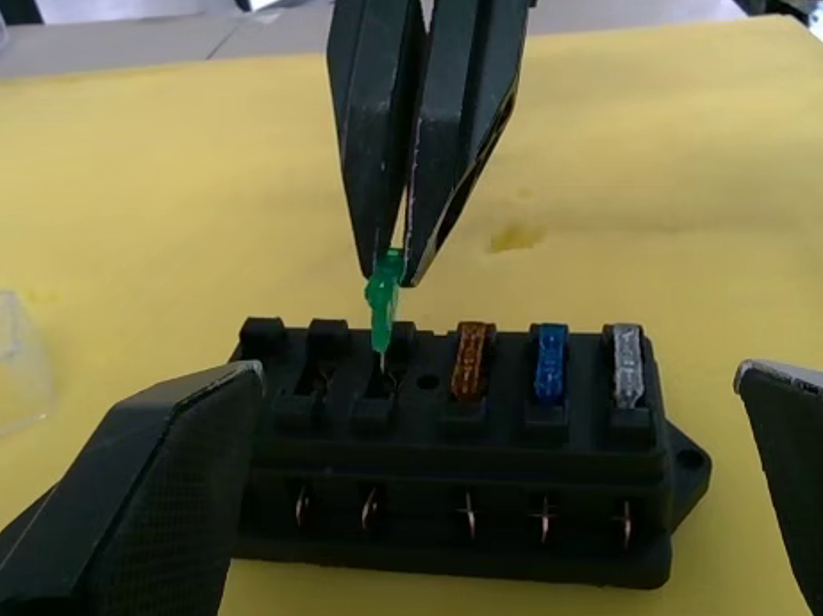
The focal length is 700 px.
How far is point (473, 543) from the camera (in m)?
0.13
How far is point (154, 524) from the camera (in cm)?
6.6
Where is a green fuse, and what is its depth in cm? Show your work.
Location: (382, 306)
Edges: (372, 347), (389, 248)
Span in pixels = sqrt((389 - 372)^2 + (347 - 248)^2) = 100 px
Actual span ≈ 1.9 cm
Distance from the camera = focal length * actual span / span in pixels = 700 * 1.9 / 100 = 13.3 cm
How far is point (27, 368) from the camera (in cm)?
19.8
